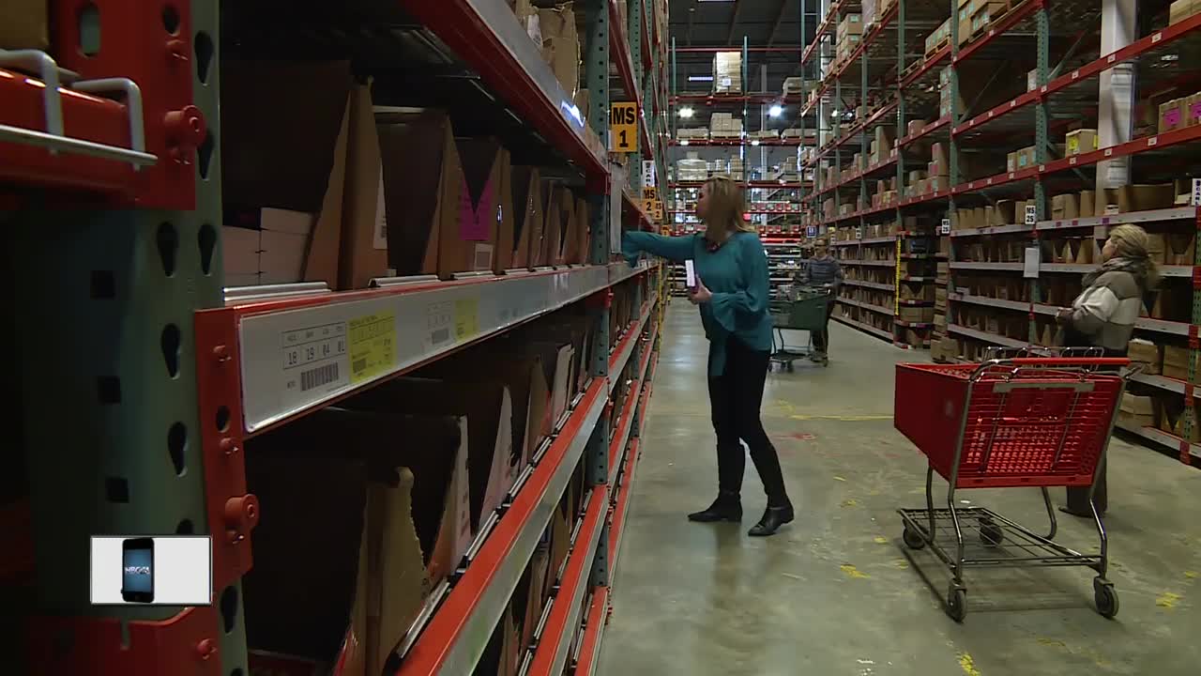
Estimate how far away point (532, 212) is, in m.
1.602
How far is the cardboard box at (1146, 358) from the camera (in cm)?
503.9
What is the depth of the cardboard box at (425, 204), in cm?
99.3
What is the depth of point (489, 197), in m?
1.321
